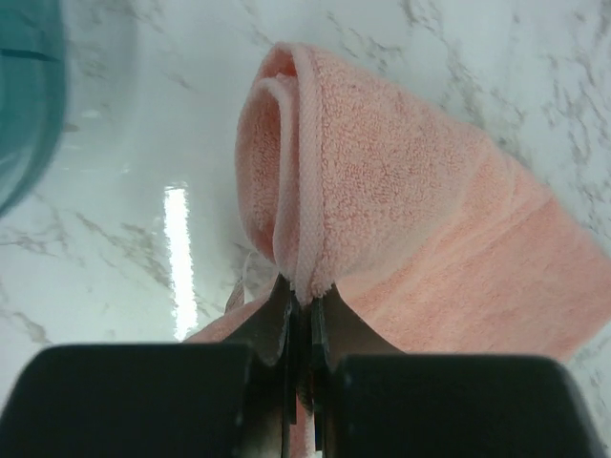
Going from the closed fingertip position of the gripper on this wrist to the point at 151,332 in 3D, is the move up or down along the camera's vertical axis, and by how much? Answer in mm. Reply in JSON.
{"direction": "down", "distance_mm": 55}

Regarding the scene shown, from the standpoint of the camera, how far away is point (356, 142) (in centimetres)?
13.0

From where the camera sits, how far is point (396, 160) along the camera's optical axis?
0.475ft

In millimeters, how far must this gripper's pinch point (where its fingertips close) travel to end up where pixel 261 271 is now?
127

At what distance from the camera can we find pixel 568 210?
0.981 ft

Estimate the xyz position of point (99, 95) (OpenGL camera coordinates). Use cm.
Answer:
(-12.9, 8.2, -22.7)

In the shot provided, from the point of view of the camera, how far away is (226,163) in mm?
249

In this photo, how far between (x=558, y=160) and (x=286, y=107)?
259 millimetres

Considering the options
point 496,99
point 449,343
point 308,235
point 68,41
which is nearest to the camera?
point 308,235

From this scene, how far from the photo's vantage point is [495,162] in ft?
0.82

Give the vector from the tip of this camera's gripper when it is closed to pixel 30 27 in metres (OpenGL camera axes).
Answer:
(-0.113, 0.102, -0.002)

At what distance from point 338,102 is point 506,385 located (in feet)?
0.36

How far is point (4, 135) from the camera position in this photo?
154mm

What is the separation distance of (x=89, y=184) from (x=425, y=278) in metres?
0.24

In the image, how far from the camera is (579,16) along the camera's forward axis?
26.1cm

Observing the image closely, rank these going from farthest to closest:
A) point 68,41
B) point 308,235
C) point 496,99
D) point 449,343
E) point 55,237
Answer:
point 449,343 → point 496,99 → point 55,237 → point 68,41 → point 308,235

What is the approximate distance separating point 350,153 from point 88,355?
4.19 inches

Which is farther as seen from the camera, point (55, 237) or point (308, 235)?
point (55, 237)

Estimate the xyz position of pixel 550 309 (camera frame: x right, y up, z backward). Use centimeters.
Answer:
(20.4, -6.7, -31.5)

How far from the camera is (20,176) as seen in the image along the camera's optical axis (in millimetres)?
159

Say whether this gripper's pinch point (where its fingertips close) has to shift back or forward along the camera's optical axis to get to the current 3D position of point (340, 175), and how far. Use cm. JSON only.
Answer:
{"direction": "back", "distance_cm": 2.6}

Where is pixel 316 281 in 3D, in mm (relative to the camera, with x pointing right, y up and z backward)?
(2, -16, -115)

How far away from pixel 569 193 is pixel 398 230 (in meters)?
0.23

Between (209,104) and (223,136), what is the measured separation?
0.071ft

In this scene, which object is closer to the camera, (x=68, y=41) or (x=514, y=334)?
(x=68, y=41)

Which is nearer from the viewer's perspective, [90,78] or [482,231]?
[90,78]

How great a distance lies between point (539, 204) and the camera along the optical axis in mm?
284
